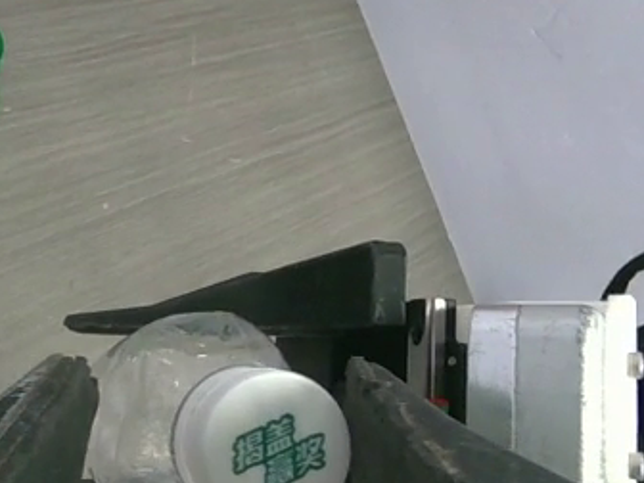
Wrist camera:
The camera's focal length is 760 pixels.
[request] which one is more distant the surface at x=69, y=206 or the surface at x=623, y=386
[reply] That's the surface at x=69, y=206.
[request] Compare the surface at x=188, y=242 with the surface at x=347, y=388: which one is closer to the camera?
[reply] The surface at x=347, y=388, I think.
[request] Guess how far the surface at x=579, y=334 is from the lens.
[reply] I'd say 14.3 cm.
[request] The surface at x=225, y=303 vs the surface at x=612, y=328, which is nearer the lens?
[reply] Looks like the surface at x=612, y=328.
